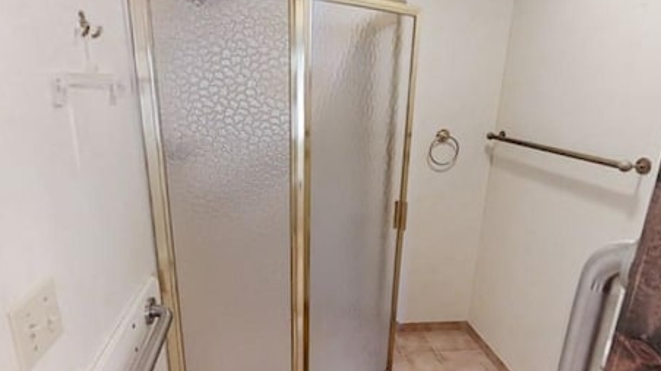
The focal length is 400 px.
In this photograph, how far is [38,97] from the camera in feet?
2.10

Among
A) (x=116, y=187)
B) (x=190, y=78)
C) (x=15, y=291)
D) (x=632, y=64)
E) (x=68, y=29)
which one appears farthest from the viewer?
(x=632, y=64)

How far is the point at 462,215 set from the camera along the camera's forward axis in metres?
2.43

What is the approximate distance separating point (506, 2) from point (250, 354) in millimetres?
2088

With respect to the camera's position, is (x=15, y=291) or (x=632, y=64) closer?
(x=15, y=291)

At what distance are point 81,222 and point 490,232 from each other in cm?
214

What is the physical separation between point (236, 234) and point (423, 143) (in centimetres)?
130

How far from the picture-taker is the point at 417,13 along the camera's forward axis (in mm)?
1709

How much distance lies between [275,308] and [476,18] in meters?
1.77

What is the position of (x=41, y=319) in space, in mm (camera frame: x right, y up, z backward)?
(-488, -226, -624)

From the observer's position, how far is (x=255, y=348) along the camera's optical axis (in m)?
1.47

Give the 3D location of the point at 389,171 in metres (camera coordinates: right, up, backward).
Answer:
(0.25, 0.06, -1.80)

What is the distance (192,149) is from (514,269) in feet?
5.73

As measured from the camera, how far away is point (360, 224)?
168 cm

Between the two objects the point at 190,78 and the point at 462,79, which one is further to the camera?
the point at 462,79

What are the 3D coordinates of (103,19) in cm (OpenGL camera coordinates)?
(-55, 40, -93)

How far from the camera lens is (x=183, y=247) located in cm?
132

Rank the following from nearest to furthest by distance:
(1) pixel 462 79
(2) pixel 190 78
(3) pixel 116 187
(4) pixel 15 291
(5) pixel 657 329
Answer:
(5) pixel 657 329 → (4) pixel 15 291 → (3) pixel 116 187 → (2) pixel 190 78 → (1) pixel 462 79

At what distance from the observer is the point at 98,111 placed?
2.88 ft

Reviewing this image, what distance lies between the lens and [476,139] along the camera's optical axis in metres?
2.32

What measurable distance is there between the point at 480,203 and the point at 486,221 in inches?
4.2

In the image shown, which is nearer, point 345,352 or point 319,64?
point 319,64

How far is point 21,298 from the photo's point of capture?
58cm
